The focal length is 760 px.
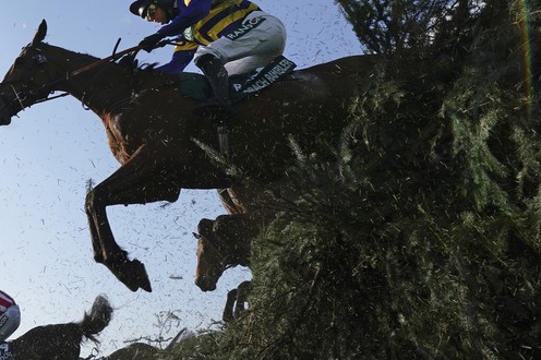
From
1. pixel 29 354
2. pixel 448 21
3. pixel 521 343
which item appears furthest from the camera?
pixel 29 354

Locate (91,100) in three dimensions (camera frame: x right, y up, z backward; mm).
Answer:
(-1598, 705, -6684)

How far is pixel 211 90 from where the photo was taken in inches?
237

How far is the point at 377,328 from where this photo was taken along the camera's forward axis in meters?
4.06

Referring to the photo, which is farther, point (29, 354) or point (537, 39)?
point (29, 354)

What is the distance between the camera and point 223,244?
283 inches

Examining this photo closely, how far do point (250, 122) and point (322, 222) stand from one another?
80.3 inches

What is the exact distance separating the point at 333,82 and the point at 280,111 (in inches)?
17.6

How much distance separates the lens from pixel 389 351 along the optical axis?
416 centimetres

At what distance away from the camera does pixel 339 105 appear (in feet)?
18.3

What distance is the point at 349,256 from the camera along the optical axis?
4.14 metres

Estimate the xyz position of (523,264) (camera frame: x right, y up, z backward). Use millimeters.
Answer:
(1138, -382, -3563)

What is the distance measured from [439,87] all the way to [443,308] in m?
1.32

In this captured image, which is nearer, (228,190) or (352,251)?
(352,251)

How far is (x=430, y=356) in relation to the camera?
3.70 metres

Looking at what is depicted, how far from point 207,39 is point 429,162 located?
9.47 ft

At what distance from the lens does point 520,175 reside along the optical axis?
3.51 meters

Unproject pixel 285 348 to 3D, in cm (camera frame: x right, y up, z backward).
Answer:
(8, -89, -408)

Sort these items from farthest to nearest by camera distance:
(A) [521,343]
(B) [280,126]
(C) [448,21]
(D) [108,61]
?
(D) [108,61], (B) [280,126], (C) [448,21], (A) [521,343]

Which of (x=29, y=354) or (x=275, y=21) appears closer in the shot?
(x=275, y=21)

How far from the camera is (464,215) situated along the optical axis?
3.69 meters

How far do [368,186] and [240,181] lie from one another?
72cm

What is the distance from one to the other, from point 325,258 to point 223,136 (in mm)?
1967
